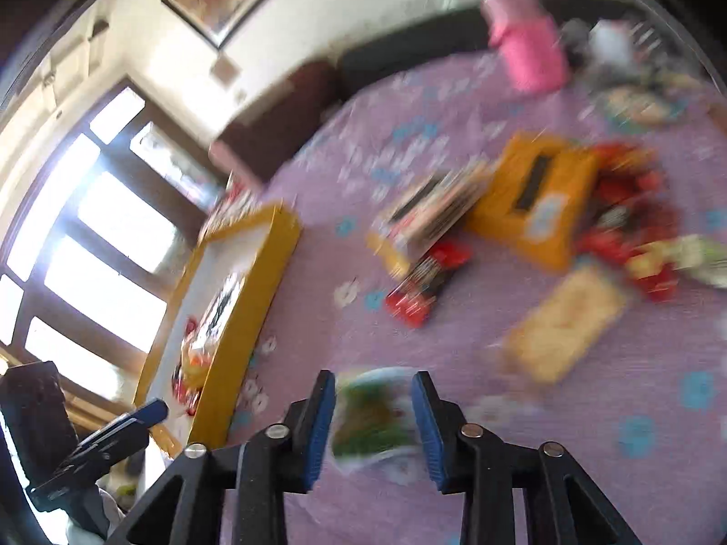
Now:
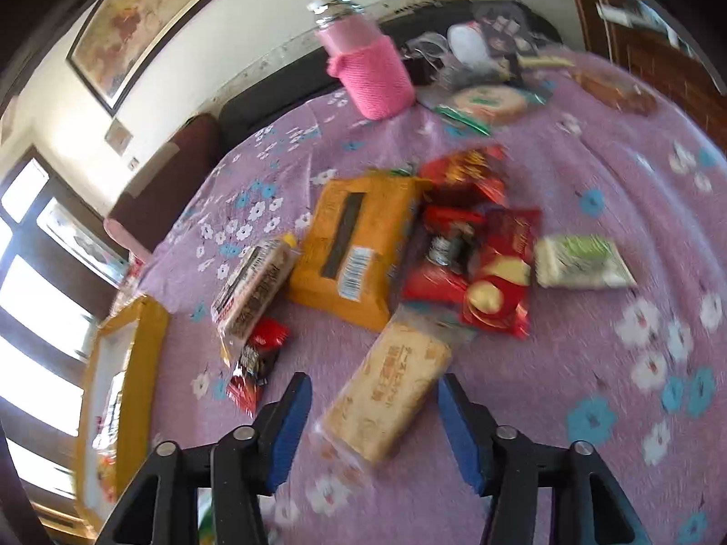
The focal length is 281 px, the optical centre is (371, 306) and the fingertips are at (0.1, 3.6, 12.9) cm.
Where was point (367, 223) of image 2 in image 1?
[557, 178]
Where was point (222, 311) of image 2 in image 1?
[400, 223]
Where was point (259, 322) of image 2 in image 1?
[438, 241]
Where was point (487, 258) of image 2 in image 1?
[646, 236]
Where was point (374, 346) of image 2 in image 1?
[559, 285]
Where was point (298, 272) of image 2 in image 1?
[487, 204]
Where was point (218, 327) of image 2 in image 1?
[398, 237]
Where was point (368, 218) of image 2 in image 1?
[558, 175]
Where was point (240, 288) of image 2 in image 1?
[426, 205]
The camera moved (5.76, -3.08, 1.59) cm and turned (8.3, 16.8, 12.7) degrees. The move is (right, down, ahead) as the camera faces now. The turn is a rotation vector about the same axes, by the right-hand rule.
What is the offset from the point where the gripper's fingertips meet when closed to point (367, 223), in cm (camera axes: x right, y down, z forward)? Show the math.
Same point in image 1: (557, 178)
Lens distortion: too large to triangulate
Depth ≈ 15.8 cm
Right of the camera = (x - centre x) × depth / focal length = (367 - 371) × 15.8 / 281 = -0.2 cm
Down from the camera = (y - centre y) × depth / focal length = (223 - 306) × 15.8 / 281 = -4.7 cm
Offset = (right, down, depth) - fingertips = (-0.2, -4.7, 15.8) - (0.1, 3.6, 12.9) = (-0.3, -8.3, 2.9) cm
Between the fingers? no
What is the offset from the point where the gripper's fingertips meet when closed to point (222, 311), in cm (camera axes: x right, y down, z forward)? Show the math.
Same point in image 1: (400, 223)
Lens distortion: too large to triangulate
Depth ≈ 17.7 cm
Right of the camera ≈ -10.4 cm
Down from the camera ≈ 0.4 cm
Offset = (right, down, depth) - fingertips = (-10.4, 0.4, 17.7) - (0.1, 3.6, 12.9) = (-10.5, -3.2, 4.8) cm
Between the fingers? no
